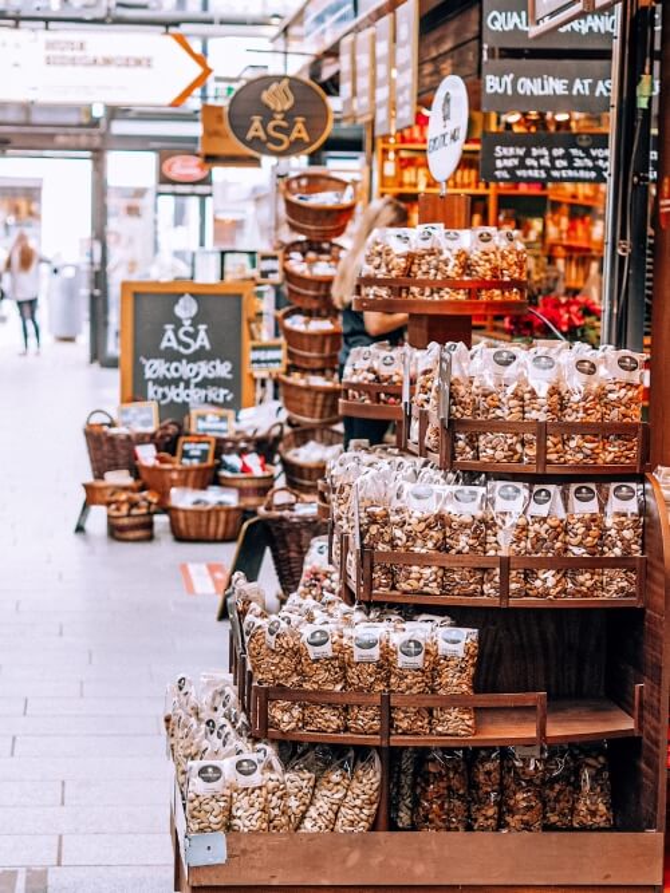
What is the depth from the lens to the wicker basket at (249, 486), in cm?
918.8
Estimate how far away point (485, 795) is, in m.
3.600
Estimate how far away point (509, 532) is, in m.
3.451
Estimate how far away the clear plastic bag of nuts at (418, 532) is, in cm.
347.9
